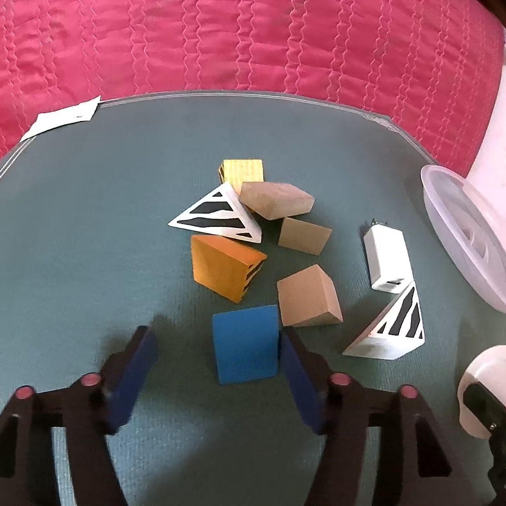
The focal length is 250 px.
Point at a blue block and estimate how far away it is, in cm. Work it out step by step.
Pixel: (246, 335)
Endpoints: (214, 349), (278, 340)
Apparent span = sqrt((278 - 214)^2 + (349 - 340)^2) = 65 px
Actual span ≈ 3.0 cm
Depth = focal length * actual span / apparent span = 250 * 3.0 / 65 = 11.5 cm
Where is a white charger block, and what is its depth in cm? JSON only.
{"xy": [389, 264], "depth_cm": 13.5}
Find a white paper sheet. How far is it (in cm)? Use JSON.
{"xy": [82, 112], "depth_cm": 32.9}
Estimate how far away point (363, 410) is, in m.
0.056
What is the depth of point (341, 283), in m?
0.149
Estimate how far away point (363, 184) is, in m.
0.222
